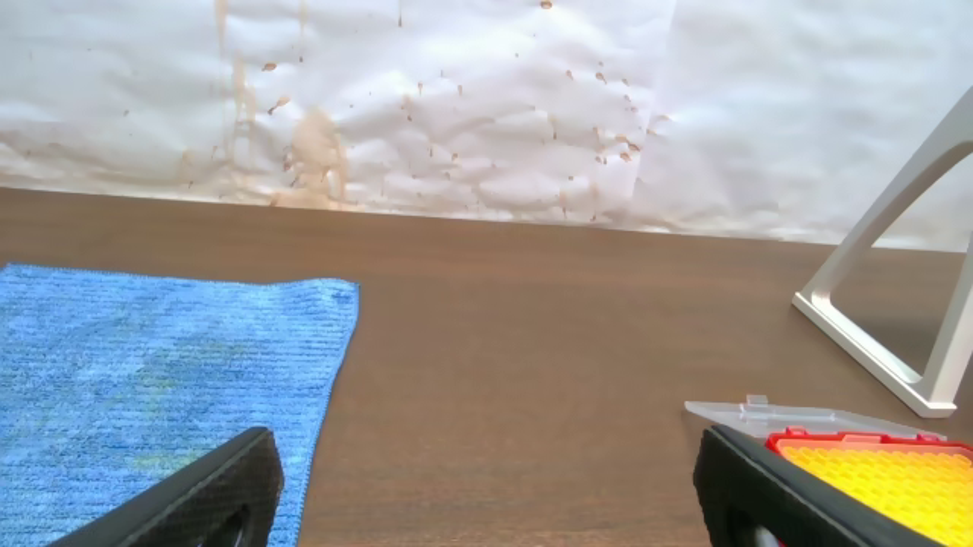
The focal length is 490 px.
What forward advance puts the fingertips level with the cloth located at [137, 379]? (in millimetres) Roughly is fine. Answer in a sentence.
The approach depth from the fingertips to the cloth located at [137, 379] is about 176mm.

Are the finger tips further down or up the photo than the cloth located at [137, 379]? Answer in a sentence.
In the photo, the finger tips appear further down.

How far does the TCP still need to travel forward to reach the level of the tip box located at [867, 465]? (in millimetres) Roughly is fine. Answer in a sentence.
Depth-wise, along the approach, the tip box located at [867, 465] lies in front of the fingers by 130mm.

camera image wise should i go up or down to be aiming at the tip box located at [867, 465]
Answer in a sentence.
In the camera picture, the jaws need to travel toward the tip box located at [867, 465] by going down.

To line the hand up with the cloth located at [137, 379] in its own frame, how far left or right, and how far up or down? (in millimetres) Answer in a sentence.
In the gripper frame, pointing the fingers straight at the cloth located at [137, 379] calls for a shift of 238mm left and 134mm down.

